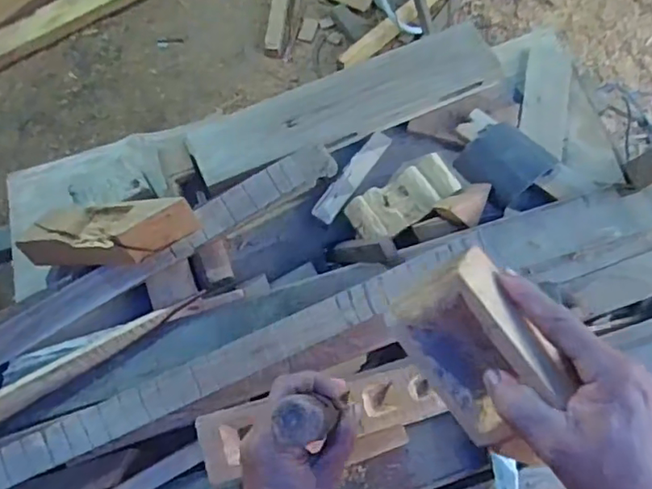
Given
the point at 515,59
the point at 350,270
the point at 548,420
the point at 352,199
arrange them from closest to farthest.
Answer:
the point at 548,420 → the point at 350,270 → the point at 352,199 → the point at 515,59

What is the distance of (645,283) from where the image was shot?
2.465 feet

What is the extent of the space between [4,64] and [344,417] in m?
1.883

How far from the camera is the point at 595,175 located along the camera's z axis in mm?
824

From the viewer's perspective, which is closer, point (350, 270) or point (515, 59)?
point (350, 270)

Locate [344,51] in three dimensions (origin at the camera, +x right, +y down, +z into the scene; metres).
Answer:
(0.058, -0.592, 1.755)

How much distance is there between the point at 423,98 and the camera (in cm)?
84.2

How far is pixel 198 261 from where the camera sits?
0.750m

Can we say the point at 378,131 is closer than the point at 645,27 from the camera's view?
Yes

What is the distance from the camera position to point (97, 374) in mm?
657

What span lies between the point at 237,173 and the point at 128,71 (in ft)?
3.989

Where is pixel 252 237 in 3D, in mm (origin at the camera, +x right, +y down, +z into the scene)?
(-100, -9, 776)

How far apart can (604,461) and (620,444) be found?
0.040ft

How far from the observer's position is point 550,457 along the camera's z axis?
30.9 cm

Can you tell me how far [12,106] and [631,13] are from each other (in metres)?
1.994

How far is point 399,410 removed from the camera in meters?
0.585

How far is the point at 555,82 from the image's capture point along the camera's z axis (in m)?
0.893

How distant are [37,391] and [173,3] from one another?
1629mm

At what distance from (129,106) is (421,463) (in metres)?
1.436

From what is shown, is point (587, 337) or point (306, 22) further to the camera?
point (306, 22)

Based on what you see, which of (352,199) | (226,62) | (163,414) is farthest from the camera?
(226,62)

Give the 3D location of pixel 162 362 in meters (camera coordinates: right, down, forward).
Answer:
(-0.193, 0.139, 0.676)

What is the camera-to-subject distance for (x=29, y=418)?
646 millimetres
